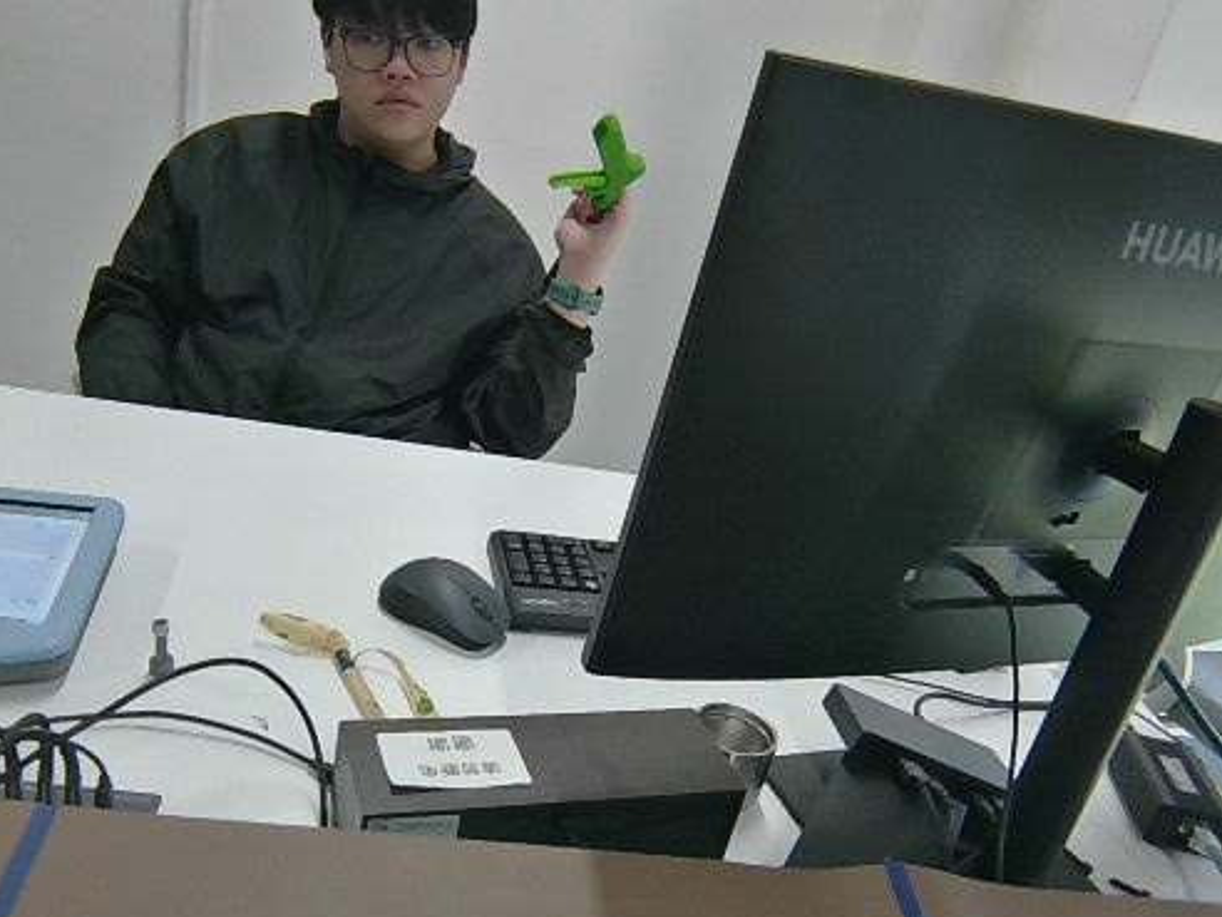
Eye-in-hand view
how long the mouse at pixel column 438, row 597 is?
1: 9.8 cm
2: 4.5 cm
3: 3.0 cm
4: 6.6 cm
1: 9.8 cm
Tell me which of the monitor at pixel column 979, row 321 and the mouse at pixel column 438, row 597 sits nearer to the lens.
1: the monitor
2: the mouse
1: the monitor
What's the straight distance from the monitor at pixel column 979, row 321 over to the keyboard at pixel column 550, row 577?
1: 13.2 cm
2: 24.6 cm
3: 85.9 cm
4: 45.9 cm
4: 45.9 cm
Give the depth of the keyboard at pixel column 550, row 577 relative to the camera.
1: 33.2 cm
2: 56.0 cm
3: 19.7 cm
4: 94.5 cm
4: 94.5 cm
